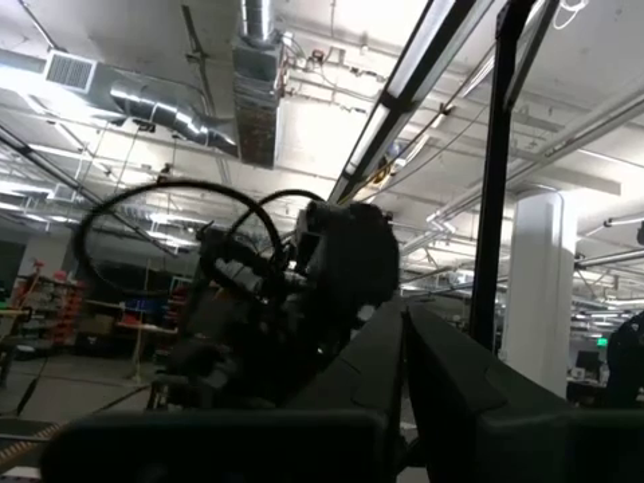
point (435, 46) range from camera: 1.67 m
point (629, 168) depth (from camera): 3.02 m
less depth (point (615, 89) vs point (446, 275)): point (615, 89)
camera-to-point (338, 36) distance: 2.44 m
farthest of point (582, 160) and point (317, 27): point (582, 160)
